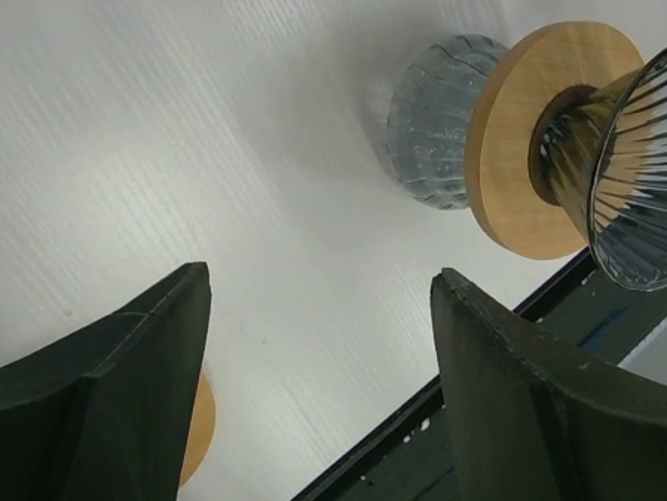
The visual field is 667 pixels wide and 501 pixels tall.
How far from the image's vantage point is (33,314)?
29.3 cm

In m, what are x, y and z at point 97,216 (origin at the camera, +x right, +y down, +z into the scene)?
(-0.121, -0.017, 0.292)

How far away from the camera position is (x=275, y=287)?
359 mm

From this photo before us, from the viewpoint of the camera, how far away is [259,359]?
1.215ft

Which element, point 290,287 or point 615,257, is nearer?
point 615,257

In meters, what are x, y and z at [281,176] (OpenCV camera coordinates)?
(-0.030, -0.043, 0.334)

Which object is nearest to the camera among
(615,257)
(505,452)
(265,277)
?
(505,452)

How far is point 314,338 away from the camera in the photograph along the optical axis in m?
0.386

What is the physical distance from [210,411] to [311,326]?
0.081 metres

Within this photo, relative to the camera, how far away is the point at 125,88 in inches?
10.90

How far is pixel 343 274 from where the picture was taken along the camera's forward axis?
380 millimetres

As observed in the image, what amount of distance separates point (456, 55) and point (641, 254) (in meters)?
0.145

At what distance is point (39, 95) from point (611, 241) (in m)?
0.279

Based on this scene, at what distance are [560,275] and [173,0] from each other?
0.375 meters

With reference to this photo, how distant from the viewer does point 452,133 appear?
0.315 m

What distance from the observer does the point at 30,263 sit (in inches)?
11.18
